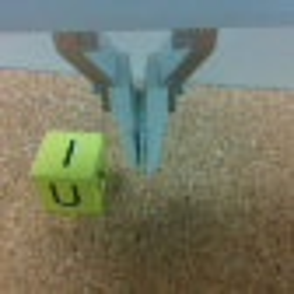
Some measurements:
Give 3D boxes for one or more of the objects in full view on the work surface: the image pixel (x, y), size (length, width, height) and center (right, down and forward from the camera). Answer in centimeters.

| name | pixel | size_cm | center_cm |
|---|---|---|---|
| yellow-green letter cube | [68, 169] | [6.8, 3.6, 3.5] | [-4.2, 0.3, 23.0] |

